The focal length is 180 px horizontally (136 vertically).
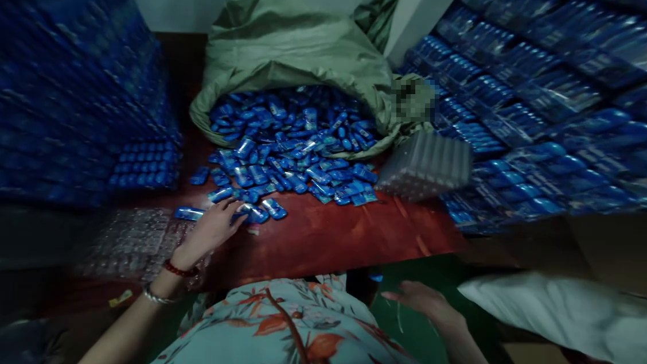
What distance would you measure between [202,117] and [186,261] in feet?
1.42

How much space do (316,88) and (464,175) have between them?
437mm

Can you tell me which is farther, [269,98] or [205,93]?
[269,98]

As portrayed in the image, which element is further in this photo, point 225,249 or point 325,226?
point 325,226

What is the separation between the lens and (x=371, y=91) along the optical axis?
0.43 meters

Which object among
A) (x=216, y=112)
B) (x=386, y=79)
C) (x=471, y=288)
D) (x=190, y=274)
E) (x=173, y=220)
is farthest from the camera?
(x=471, y=288)

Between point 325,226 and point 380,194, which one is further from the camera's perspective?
point 380,194

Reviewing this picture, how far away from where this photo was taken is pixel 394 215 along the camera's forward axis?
0.51 metres

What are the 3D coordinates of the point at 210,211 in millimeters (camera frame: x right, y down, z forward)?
(-211, 75, 304)

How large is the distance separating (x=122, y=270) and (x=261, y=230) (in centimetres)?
28.2

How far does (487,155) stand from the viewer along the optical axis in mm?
482

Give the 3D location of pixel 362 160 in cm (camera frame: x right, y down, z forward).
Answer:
(10.5, -8.0, 55.1)

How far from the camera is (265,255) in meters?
0.38

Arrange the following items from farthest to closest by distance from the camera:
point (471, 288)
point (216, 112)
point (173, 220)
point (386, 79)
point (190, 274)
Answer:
point (471, 288) > point (386, 79) > point (216, 112) > point (173, 220) > point (190, 274)

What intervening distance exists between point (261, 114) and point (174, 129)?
0.25 meters

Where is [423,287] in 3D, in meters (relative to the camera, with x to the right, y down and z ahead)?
(0.187, 0.272, 0.385)

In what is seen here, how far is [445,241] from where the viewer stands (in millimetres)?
504

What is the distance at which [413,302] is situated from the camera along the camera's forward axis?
1.224 ft

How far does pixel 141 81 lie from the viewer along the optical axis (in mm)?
315

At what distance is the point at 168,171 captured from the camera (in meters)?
0.38

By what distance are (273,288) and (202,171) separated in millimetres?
393

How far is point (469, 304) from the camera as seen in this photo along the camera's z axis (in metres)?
1.13

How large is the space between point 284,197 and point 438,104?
1.839 feet
